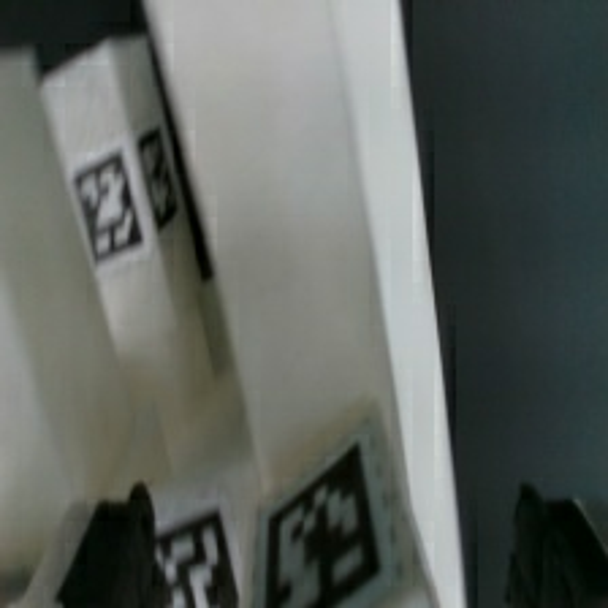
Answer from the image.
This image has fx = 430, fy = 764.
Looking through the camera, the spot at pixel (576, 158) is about 178 mm away.
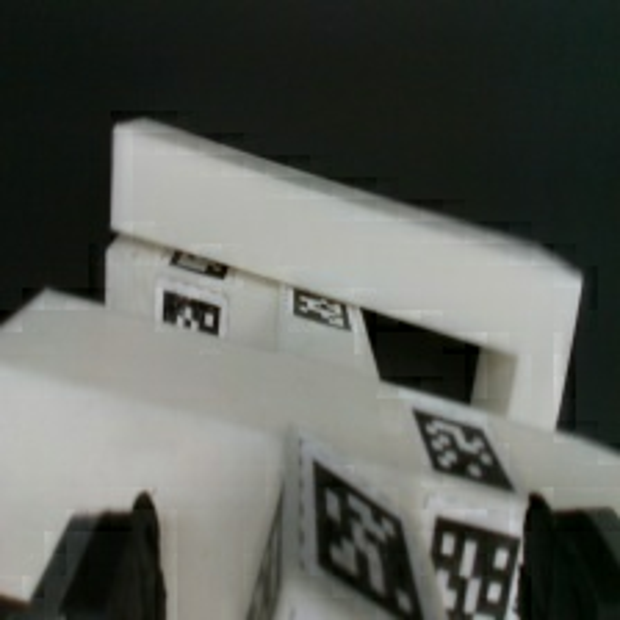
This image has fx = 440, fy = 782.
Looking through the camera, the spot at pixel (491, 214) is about 180 mm away.
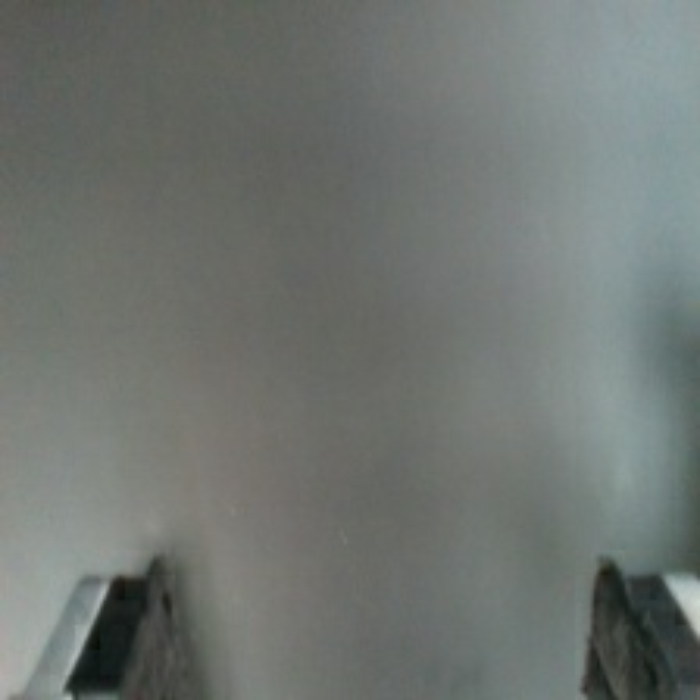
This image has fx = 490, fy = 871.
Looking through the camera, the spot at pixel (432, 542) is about 208 mm away.
